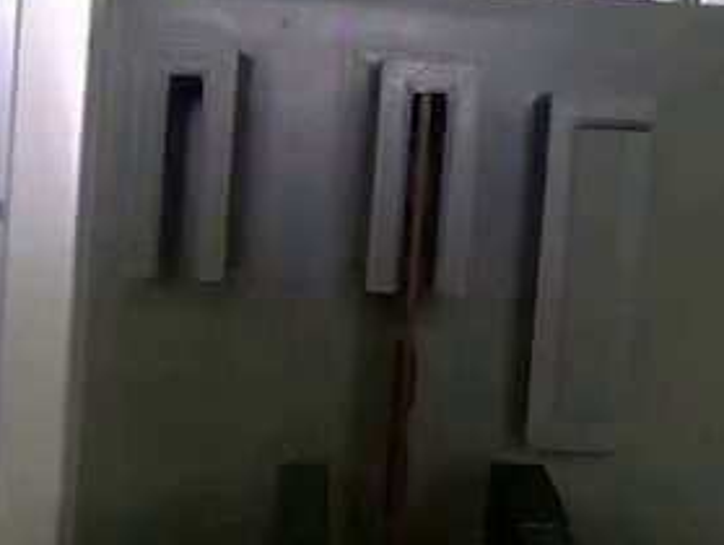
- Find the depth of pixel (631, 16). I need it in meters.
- I'd say 0.170 m.
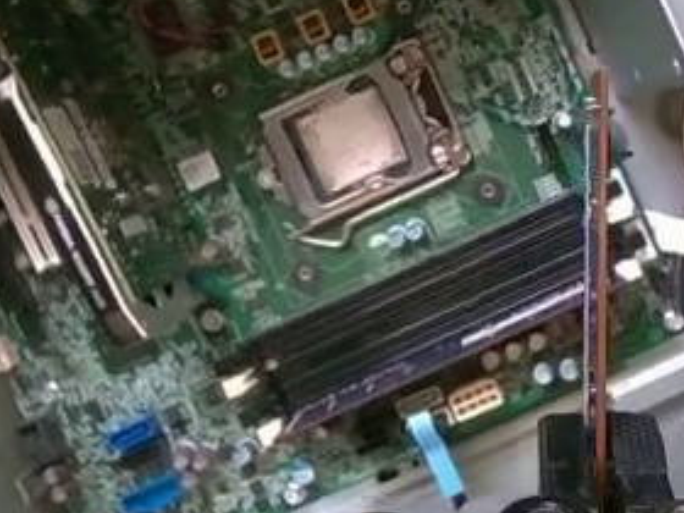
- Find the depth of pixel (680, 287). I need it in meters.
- I'd say 0.347 m.
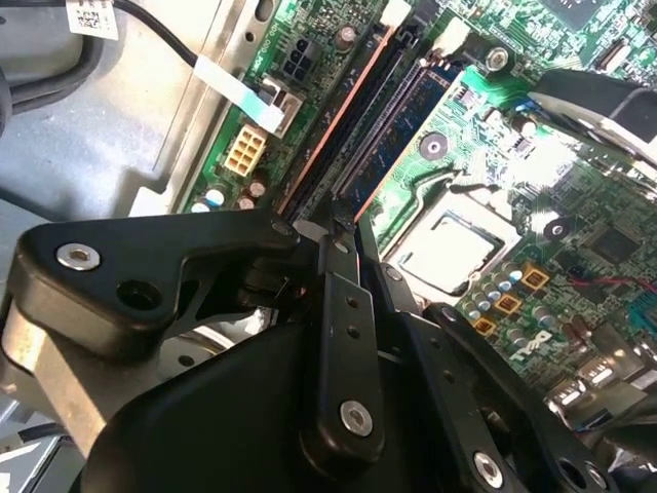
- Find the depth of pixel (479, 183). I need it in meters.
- I'd say 0.179 m.
